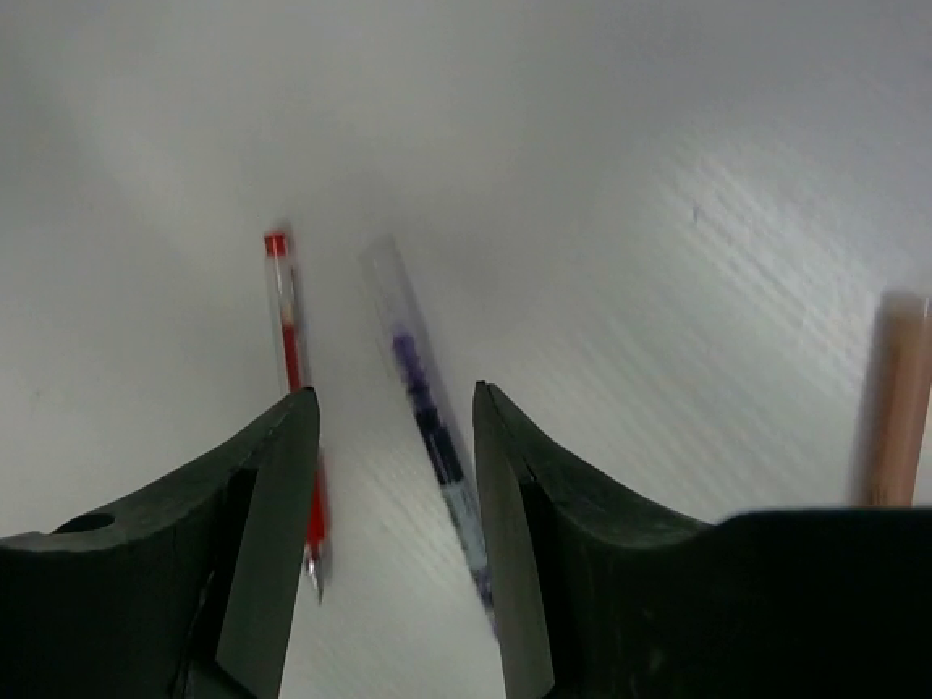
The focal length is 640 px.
Straight-line range from the fingertips to the red-and-white pen at pixel (279, 245): 0.099 meters.
